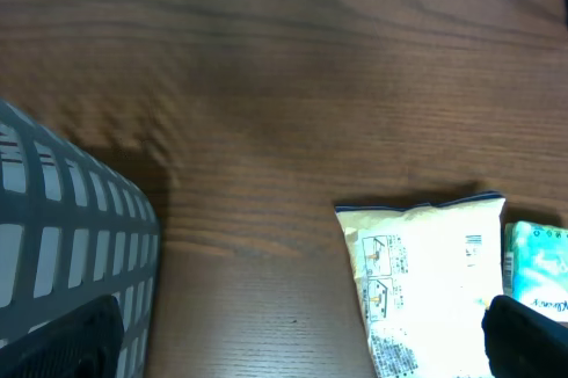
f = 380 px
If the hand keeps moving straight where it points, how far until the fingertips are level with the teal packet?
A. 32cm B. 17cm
B. 17cm
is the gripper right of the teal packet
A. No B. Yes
A. No
